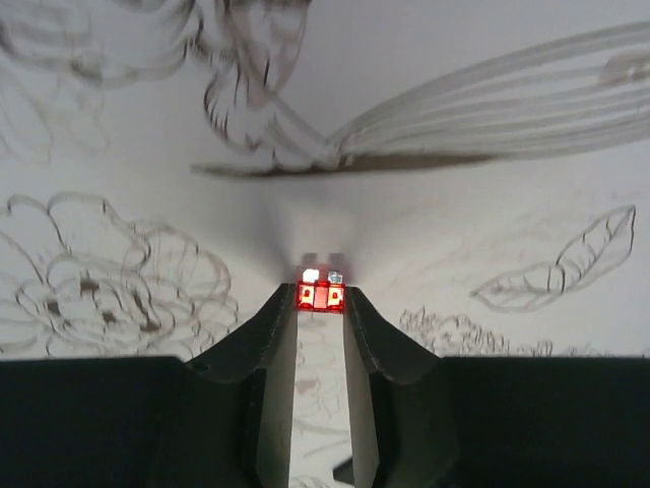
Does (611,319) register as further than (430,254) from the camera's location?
Yes

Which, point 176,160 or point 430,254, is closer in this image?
point 176,160

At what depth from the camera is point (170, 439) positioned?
0.041m

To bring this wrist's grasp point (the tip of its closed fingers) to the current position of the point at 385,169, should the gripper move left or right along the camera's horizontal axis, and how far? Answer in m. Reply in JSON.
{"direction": "right", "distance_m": 0.026}

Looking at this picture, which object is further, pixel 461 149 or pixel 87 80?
pixel 461 149

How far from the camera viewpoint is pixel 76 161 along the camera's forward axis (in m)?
0.118

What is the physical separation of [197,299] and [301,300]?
0.041 m

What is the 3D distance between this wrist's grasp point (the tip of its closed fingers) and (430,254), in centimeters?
4.8

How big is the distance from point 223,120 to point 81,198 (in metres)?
0.054

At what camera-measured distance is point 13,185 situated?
121mm

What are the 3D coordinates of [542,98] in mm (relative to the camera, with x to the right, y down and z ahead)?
(65, -44, 118)

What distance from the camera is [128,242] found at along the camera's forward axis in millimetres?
137

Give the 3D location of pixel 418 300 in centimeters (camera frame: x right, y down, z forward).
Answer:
(3.9, 2.3, 16.5)

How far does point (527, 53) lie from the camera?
4.34 inches

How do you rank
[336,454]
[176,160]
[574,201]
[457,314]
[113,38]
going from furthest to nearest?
[336,454] > [457,314] > [574,201] > [176,160] > [113,38]

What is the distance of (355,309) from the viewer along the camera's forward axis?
0.114m

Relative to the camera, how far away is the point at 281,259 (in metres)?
0.147

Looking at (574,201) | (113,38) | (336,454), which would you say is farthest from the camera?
(336,454)

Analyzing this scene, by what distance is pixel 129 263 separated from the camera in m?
0.142

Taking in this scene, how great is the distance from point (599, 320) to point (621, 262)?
0.117 ft

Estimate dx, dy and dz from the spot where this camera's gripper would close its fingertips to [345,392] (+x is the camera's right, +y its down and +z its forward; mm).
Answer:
(17, 57, 51)

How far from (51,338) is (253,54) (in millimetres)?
140

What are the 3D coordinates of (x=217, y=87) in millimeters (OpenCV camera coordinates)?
(-30, -43, 109)

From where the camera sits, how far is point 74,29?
9.8cm

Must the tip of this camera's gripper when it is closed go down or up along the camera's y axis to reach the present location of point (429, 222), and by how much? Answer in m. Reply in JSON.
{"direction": "up", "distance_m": 0.026}

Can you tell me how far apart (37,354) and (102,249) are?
0.226ft

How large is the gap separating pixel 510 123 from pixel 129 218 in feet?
0.413
